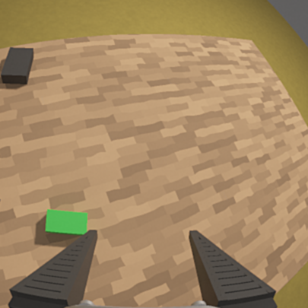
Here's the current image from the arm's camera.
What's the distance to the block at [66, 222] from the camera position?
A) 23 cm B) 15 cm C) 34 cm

C) 34 cm

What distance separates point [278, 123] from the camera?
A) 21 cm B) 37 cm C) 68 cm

C) 68 cm

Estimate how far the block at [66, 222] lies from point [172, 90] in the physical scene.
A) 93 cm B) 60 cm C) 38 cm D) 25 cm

C) 38 cm

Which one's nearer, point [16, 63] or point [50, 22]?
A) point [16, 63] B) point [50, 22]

A) point [16, 63]

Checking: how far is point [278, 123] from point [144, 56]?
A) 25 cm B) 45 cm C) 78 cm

B) 45 cm

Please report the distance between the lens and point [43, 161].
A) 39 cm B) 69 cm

A) 39 cm

